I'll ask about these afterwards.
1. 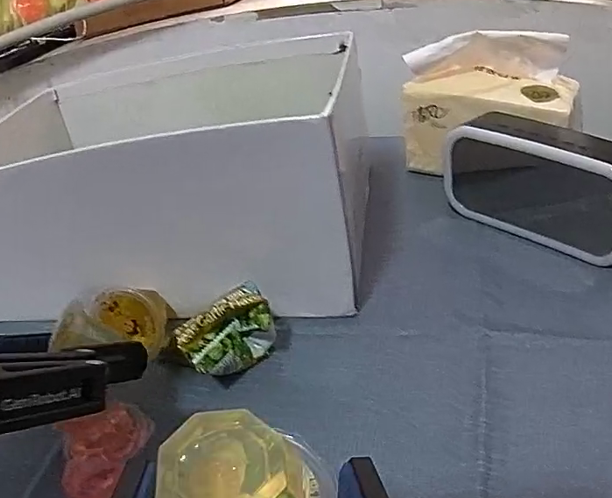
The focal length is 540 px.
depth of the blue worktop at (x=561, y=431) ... 220 millimetres
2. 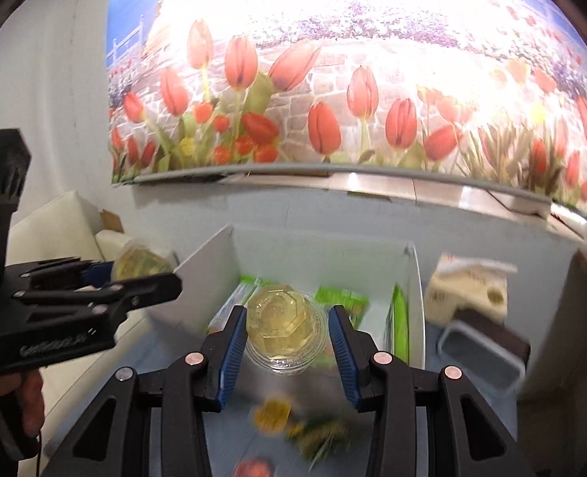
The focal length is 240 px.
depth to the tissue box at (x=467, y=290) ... 267 millimetres
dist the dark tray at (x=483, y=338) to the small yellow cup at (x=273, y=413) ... 258 millimetres
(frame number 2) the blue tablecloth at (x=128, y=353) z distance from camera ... 290 millimetres
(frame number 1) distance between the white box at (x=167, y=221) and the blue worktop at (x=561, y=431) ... 228 millimetres
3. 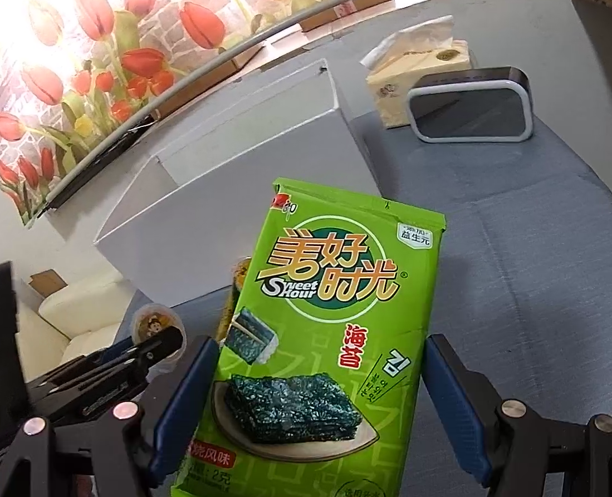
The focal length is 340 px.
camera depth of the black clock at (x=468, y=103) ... 296 millimetres
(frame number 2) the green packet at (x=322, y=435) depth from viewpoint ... 176 millimetres
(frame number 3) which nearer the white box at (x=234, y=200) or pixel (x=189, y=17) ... The white box at (x=234, y=200)
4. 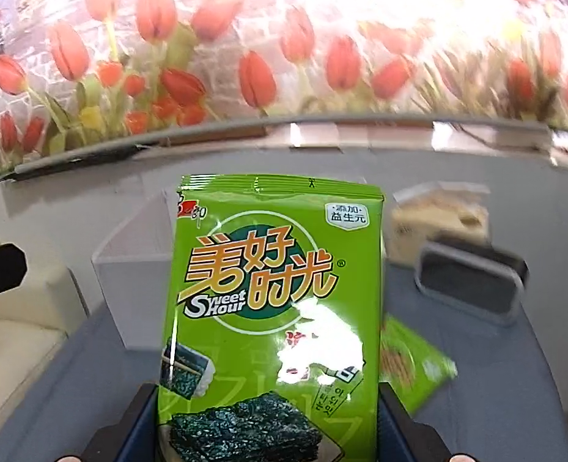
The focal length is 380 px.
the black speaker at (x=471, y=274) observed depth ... 397 millimetres
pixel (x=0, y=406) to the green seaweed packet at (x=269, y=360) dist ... 889 millimetres
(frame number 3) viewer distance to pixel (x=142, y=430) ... 69 millimetres
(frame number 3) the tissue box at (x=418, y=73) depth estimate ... 351 millimetres
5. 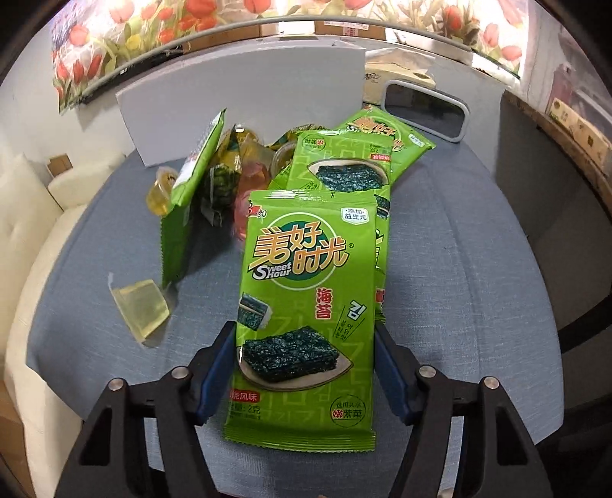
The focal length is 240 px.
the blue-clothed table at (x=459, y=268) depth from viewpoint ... 154 millimetres
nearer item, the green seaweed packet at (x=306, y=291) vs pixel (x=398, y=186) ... The green seaweed packet at (x=306, y=291)
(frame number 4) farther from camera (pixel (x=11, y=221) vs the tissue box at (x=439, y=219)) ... Pixel (x=11, y=221)
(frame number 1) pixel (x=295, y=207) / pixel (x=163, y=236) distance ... 77 millimetres
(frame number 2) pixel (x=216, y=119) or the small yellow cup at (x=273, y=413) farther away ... Pixel (x=216, y=119)
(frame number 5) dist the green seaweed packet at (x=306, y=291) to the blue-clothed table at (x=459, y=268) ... 128 millimetres
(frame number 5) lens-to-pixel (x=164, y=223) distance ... 100 millimetres
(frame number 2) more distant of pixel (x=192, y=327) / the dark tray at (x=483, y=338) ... Pixel (x=192, y=327)
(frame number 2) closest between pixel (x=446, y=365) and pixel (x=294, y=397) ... Pixel (x=294, y=397)
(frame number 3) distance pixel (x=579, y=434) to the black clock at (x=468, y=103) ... 322 millimetres
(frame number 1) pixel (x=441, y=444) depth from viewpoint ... 225 millimetres
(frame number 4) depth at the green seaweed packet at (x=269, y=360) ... 107 millimetres
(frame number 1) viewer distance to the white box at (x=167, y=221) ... 287 millimetres
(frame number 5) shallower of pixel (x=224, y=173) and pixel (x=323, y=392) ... Pixel (x=323, y=392)
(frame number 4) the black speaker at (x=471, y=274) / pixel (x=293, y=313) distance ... 356 millimetres
